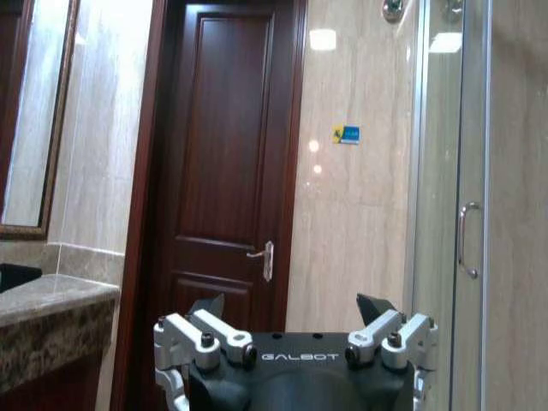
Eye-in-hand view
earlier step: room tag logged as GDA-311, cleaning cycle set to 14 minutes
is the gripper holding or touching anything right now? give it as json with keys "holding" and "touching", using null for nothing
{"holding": null, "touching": null}
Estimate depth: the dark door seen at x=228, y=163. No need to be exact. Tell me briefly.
The dark door seen at x=228, y=163 sits about 1.5 m away.
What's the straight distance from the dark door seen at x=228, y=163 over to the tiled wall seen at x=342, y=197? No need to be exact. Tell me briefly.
Somewhere around 0.6 m.
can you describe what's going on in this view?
it looks like a bathroom with shiny beige walls, a dark reddish-brown wooden door in the middle and a glass shower enclosure on the right. on the left there's a stone counter with a framed mirror above it. a black and silver gripper sticks up from the bottom of the frame.
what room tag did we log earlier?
it was GDA-311
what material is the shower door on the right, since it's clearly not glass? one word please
glass
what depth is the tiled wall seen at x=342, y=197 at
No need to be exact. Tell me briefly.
It's 1.3 m away.
